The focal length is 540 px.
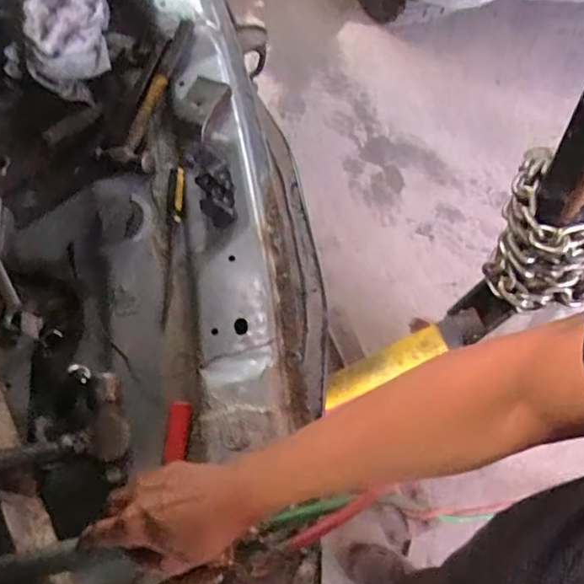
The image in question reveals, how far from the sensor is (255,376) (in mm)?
585

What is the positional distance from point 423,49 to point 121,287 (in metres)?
1.69

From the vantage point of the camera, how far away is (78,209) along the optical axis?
72.7 cm

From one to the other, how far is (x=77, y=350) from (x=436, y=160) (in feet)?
4.82

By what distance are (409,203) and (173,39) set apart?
1012 mm

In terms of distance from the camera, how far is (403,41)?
193.9 centimetres

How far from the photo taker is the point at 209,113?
72.2 centimetres

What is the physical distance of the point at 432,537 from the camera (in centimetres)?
121.0

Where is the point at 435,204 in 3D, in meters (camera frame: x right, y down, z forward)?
(0.429, -0.265, 1.635)

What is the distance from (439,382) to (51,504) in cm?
42.1

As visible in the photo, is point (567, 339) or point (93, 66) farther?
point (93, 66)

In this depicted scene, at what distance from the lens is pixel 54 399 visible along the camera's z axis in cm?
62.3

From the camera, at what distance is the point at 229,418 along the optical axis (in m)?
0.56

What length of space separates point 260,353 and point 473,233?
119.4cm

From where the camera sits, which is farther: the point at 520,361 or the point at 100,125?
the point at 100,125

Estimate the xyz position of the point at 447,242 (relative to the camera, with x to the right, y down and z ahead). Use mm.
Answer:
(452, -147, 1593)

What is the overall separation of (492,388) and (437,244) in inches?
49.58

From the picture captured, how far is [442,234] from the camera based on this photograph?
1603 mm

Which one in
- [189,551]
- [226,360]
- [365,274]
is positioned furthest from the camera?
[365,274]

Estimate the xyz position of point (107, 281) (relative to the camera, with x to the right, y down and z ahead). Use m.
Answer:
(-0.236, -0.013, 0.687)

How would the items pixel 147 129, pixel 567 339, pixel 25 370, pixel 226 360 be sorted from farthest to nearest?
pixel 147 129, pixel 25 370, pixel 226 360, pixel 567 339

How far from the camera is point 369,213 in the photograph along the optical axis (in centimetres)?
163.0

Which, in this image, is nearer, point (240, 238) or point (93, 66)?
point (240, 238)
